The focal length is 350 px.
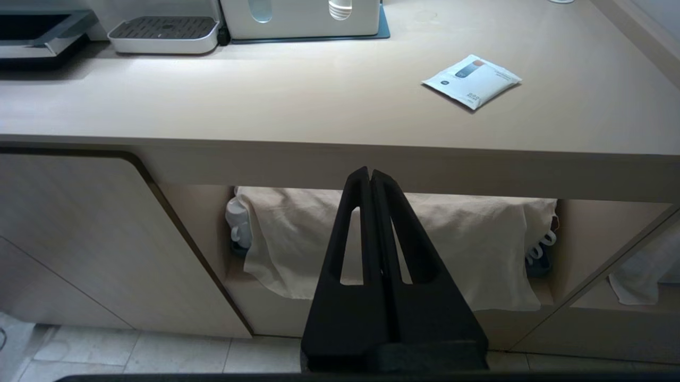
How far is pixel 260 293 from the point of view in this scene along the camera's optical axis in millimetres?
874

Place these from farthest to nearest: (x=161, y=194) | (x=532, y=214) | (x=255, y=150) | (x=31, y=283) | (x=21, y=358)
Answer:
(x=21, y=358), (x=31, y=283), (x=532, y=214), (x=161, y=194), (x=255, y=150)

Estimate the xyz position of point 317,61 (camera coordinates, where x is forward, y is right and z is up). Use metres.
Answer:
(0.586, -0.037, 0.228)

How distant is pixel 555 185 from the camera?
1.581 ft

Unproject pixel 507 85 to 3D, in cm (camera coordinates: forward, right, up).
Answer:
(51.6, 25.4, 16.7)

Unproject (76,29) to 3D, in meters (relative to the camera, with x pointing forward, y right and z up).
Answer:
(0.589, -0.452, 0.286)

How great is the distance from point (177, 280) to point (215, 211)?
0.204 m

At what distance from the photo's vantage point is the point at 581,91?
51.3cm

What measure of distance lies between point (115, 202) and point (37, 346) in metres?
1.013

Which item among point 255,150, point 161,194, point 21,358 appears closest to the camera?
point 255,150

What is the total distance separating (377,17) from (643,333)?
3.406 feet

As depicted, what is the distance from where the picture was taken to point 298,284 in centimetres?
84.9

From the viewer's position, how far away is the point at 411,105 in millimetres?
499

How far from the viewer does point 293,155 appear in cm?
47.3

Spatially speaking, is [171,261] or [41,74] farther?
[171,261]

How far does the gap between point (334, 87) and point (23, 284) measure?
1.026 meters

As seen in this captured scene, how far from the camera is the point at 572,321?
0.870 metres

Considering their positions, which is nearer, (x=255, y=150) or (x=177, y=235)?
(x=255, y=150)

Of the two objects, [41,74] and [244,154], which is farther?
[41,74]

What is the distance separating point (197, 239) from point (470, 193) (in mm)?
528

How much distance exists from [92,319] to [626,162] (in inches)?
56.92

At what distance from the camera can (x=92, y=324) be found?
1.172 m

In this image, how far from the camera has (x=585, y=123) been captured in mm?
465
